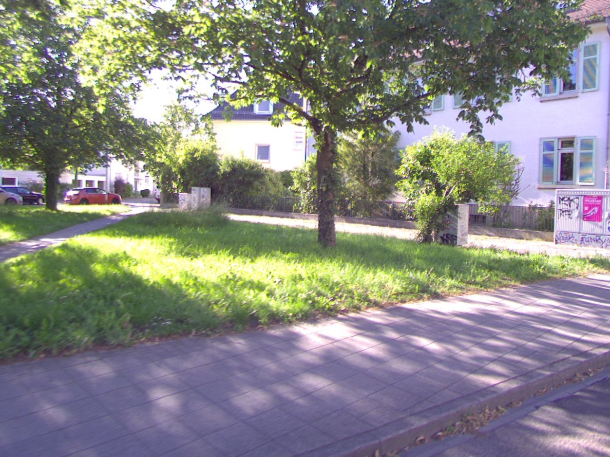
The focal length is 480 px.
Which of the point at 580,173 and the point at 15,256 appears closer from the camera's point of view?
the point at 15,256

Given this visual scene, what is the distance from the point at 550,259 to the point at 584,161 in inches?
390

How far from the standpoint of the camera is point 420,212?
41.5 ft

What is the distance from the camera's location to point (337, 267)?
7.19 m

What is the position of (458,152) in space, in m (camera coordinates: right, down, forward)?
(3.87, -1.86, 12.18)

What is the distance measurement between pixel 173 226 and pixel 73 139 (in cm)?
1146

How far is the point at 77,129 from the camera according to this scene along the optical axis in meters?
26.3

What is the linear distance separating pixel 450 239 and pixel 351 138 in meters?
13.0

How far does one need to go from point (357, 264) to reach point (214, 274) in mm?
2283

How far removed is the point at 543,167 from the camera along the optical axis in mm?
19041

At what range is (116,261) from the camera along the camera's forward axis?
27.3 feet

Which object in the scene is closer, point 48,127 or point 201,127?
point 48,127

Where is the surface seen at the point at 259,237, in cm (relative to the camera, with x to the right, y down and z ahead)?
(-119, 22, 1286)

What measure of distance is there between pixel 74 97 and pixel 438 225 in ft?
58.8

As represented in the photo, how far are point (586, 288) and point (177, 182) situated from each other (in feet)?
94.0

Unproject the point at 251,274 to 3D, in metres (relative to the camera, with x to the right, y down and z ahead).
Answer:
(-0.75, 0.62, 6.87)

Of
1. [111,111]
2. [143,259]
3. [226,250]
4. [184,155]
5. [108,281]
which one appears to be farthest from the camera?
[184,155]

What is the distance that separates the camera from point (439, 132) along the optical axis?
18326 millimetres

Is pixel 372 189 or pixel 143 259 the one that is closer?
pixel 143 259

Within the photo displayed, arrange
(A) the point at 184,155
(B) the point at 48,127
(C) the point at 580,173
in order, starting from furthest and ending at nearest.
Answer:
(A) the point at 184,155 > (B) the point at 48,127 > (C) the point at 580,173

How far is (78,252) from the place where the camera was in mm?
8964

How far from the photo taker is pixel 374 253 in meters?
9.89

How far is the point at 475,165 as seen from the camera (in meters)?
11.3
